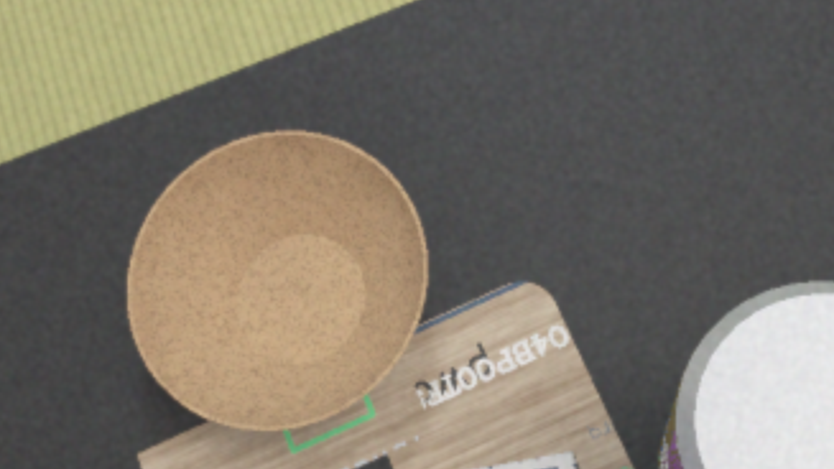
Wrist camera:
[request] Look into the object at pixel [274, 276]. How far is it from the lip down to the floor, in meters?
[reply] 0.029
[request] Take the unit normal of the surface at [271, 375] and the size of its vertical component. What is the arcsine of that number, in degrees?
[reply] 49
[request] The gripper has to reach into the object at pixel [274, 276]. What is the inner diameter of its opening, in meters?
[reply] 0.102
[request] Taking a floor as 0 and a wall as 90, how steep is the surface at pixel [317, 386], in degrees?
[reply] 44
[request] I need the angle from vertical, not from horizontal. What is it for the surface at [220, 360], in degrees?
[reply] 47
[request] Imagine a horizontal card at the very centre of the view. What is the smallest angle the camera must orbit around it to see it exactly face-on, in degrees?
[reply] 21
